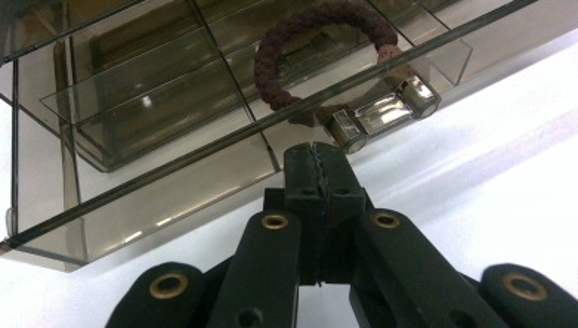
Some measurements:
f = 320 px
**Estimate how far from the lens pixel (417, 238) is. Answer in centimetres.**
6.8 centimetres or so.

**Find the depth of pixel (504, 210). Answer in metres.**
It's about 0.119 metres away.

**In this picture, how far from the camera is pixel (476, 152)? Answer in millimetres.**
Roughly 132 millimetres from the viewpoint.

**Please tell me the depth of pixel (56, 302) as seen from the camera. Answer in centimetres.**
The depth is 13.1 centimetres.

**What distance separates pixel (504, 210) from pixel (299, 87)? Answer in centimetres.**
Best guess: 10.5 centimetres.

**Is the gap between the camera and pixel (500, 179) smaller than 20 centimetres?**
yes

